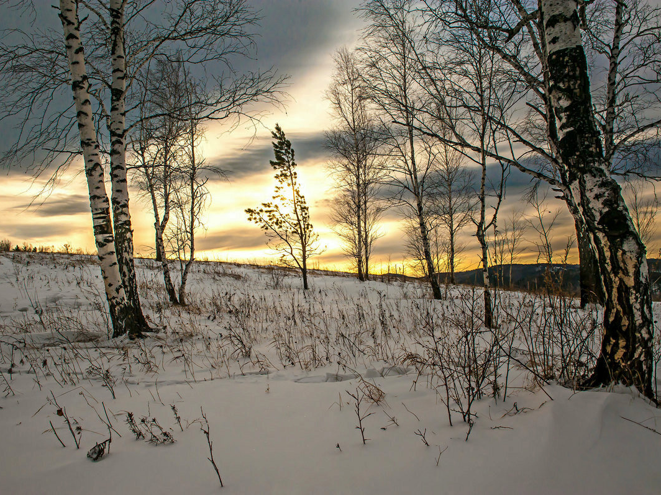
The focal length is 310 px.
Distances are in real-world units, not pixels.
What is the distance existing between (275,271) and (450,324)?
17.0 m

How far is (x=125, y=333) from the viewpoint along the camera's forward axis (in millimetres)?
5006

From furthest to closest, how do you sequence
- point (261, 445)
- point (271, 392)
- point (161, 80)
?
point (161, 80) → point (271, 392) → point (261, 445)

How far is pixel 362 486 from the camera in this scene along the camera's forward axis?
162 cm

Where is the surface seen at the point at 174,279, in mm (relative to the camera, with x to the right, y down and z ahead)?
(-6818, 1409, 13427)

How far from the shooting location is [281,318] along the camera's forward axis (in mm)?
6976

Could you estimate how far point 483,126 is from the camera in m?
5.69

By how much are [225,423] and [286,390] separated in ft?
2.46

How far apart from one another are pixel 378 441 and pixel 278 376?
1.77 m

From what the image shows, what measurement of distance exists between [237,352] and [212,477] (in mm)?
2861

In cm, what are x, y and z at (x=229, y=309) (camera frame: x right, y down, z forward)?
(-245, 151, 747)

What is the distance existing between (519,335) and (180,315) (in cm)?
633

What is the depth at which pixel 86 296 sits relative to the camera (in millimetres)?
8494

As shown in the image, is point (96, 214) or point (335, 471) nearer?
point (335, 471)

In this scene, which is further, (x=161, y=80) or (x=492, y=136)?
(x=161, y=80)

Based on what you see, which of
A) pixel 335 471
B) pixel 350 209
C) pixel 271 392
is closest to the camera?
pixel 335 471

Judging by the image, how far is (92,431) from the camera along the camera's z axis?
227 cm

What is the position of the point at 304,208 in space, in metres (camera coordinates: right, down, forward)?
(-1.45, -2.10, 17.07)

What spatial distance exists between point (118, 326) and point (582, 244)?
11.0 meters

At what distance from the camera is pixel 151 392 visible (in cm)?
303

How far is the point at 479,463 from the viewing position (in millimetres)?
1725

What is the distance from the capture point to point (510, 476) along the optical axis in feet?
5.34

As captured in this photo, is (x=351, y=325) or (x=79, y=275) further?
(x=79, y=275)
